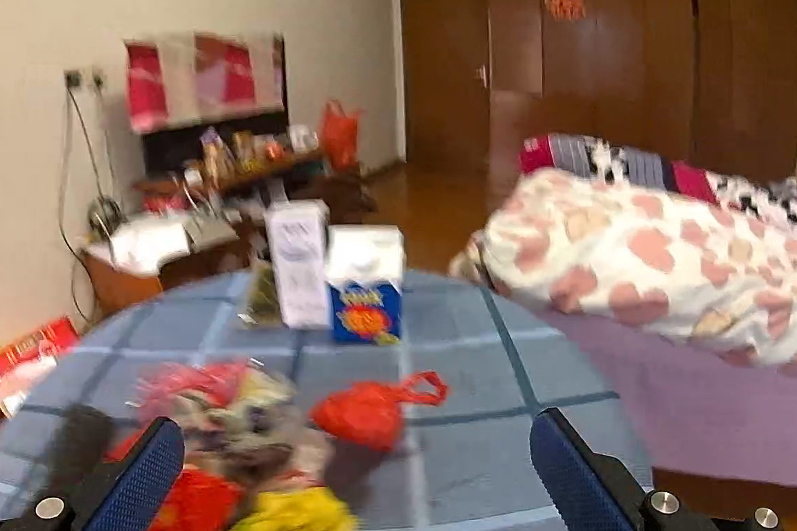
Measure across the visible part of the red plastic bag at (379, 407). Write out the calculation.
True size ≈ 4.7 cm
Endpoints: (375, 382), (387, 451)
Size in the image = √((387 − 375)² + (451 − 382)²) = 70 px
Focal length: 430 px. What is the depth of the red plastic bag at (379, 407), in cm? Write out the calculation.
Distance = focal length × true size / size in the image = 430 × 4.7 / 70 = 28.9 cm
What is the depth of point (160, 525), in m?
0.20
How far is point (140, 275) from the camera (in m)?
1.24
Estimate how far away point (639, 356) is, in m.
0.65
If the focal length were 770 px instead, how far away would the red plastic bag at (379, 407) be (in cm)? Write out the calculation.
Distance = focal length × true size / size in the image = 770 × 4.7 / 70 = 51.7 cm
